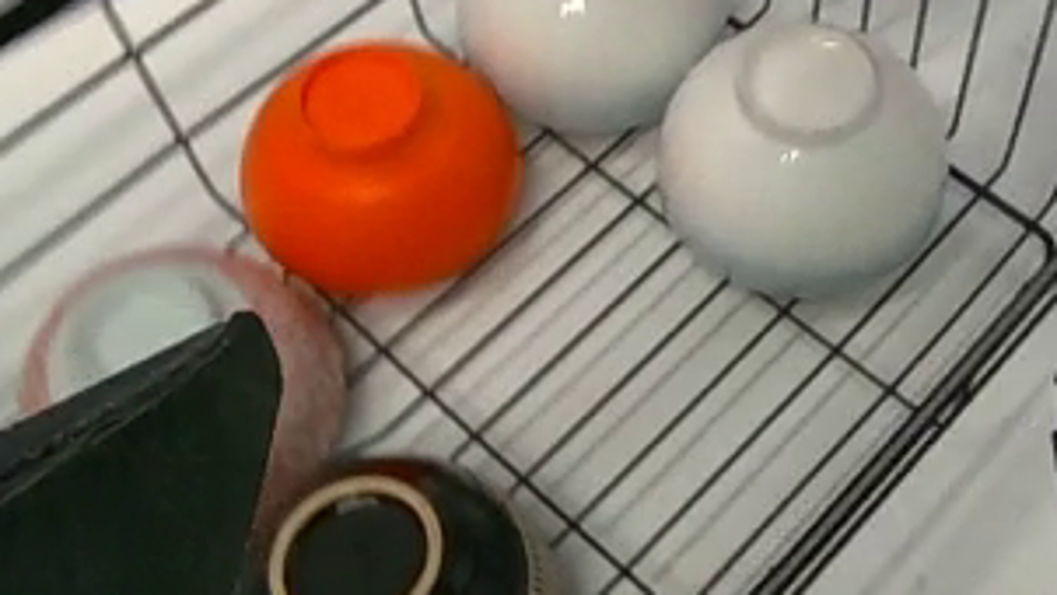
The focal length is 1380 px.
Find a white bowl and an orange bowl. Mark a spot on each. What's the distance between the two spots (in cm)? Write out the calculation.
White bowl: pixel (593, 1), depth ≈ 54.6 cm
Orange bowl: pixel (383, 148), depth ≈ 51.1 cm
Offset across the image ≈ 9.6 cm
Depth offset = 54.6 - 51.1 = 3.5 cm
Straight-line distance = √(offset across the image² + depth offset²) = √(9.6² + 3.5²) = 10.2 cm
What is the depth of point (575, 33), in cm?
54.8
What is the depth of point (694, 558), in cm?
50.5
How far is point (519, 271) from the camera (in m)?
0.57
